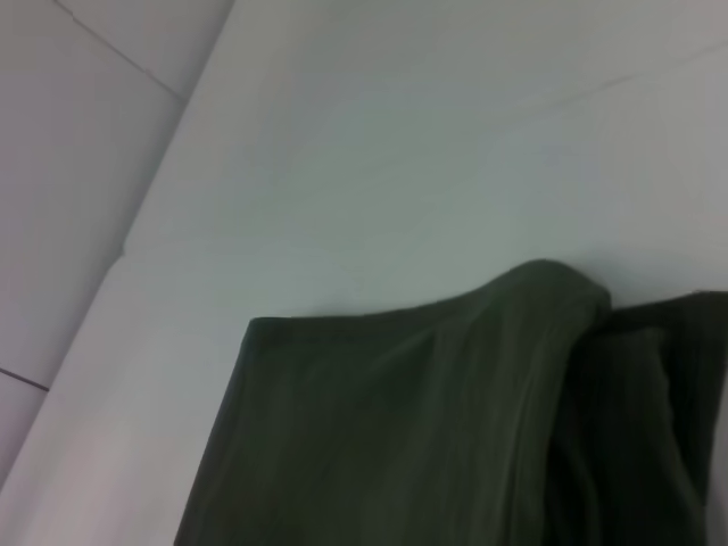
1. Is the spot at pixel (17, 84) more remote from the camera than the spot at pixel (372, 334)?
Yes.
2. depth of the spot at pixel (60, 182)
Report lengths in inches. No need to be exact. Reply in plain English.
Somewhere near 31 in.
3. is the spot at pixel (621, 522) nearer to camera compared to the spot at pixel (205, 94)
Yes.
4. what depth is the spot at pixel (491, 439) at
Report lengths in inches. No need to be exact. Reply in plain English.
11 in or so.
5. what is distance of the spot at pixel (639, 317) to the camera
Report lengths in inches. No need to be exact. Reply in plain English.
Roughly 11 in from the viewpoint.
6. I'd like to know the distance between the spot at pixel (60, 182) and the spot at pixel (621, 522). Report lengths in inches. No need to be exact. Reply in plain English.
Estimated: 28 in.
